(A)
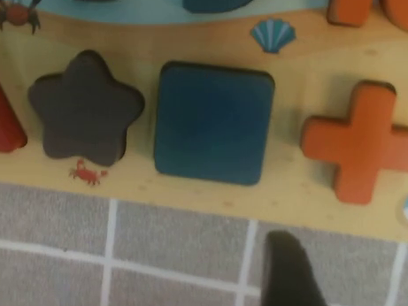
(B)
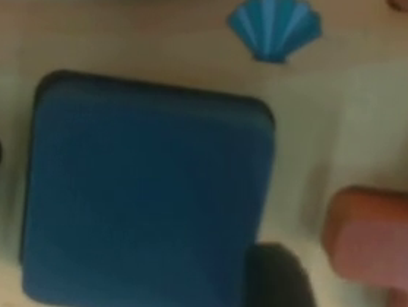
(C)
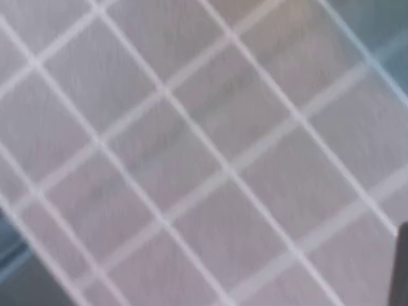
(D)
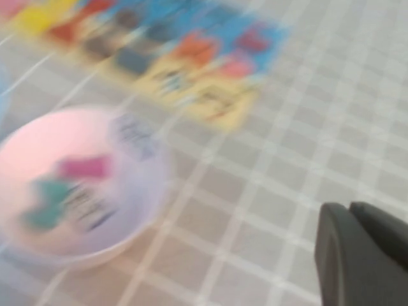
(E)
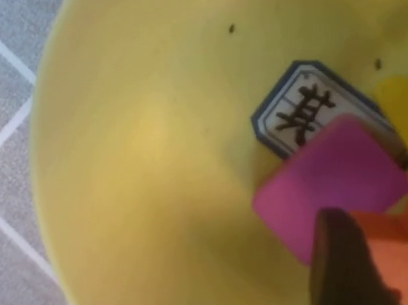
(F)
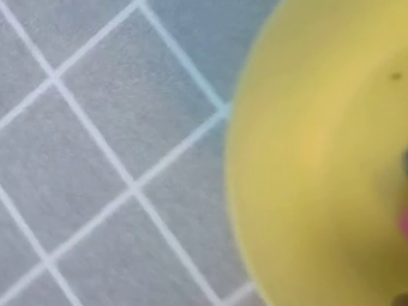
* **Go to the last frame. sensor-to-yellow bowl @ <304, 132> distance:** 211 millimeters
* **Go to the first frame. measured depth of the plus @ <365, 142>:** 164 millimeters
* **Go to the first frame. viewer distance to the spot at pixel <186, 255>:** 193 millimeters
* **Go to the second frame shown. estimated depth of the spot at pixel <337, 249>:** 134 millimeters
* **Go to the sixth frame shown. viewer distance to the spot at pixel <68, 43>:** 262 millimeters
